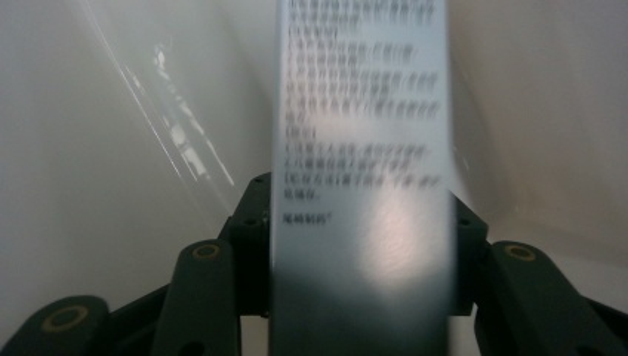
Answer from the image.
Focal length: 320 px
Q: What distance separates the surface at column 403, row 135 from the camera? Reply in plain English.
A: 2.5 inches or so.
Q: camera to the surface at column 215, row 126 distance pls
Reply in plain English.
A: It's about 6.4 inches away.
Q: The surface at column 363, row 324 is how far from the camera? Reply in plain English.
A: The camera is 2.6 inches from the surface at column 363, row 324.
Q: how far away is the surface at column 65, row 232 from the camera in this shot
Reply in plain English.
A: 6.5 inches, roughly.
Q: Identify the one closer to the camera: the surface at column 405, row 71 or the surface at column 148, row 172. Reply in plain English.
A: The surface at column 405, row 71 is nearer the lens.
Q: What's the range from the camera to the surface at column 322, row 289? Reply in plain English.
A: The depth is 2.6 inches.
